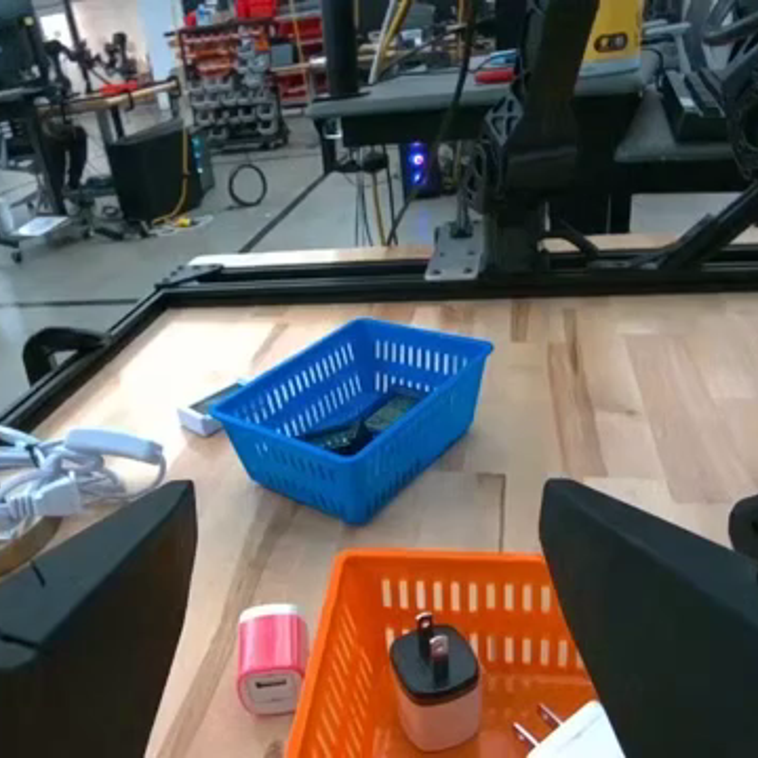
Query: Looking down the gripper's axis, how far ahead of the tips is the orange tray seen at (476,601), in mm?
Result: 129 millimetres
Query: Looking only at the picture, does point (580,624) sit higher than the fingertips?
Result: no
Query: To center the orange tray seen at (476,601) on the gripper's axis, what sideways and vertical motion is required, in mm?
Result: 55 millimetres to the right, 117 millimetres down
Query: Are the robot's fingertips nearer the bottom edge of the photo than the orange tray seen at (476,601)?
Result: no
